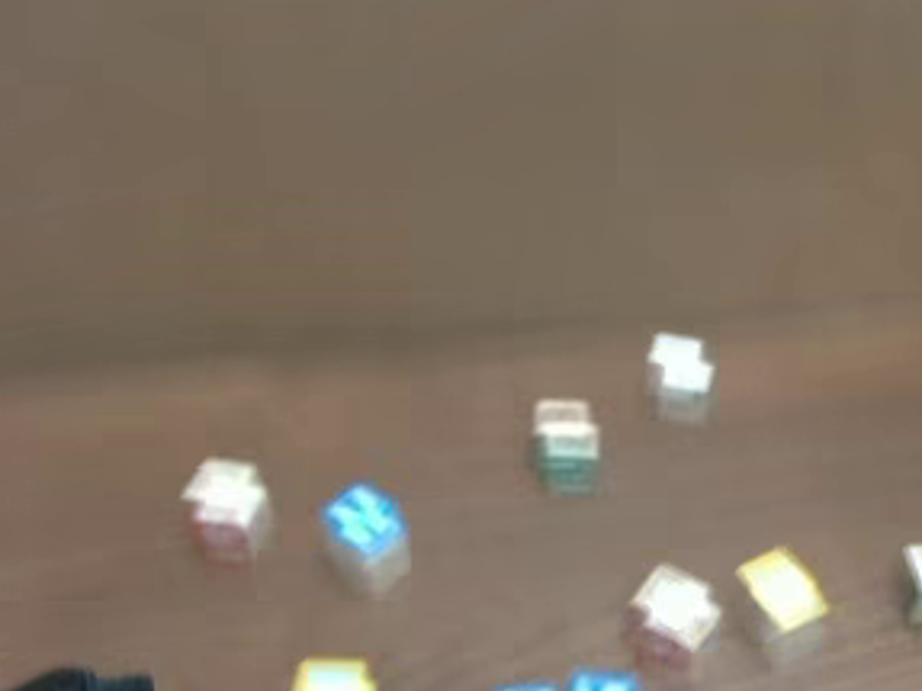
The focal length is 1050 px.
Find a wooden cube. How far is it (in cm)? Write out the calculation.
Location: (226, 502)
Endpoints: (228, 461), (228, 560)
Size in the image = 560 - 461 = 99 px
True size ≈ 5.4 cm
Depth = focal length * true size / size in the image = 1050 * 5.4 / 99 = 57.3 cm
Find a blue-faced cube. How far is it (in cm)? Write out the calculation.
Location: (364, 515)
Endpoints: (334, 499), (399, 575)
Size in the image = sqrt((399 - 334)^2 + (575 - 499)^2) = 100 px
True size ≈ 5.5 cm
Depth = focal length * true size / size in the image = 1050 * 5.5 / 100 = 57.8 cm
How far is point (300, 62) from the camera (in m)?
0.60
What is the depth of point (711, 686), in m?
0.52
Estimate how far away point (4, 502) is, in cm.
58.6
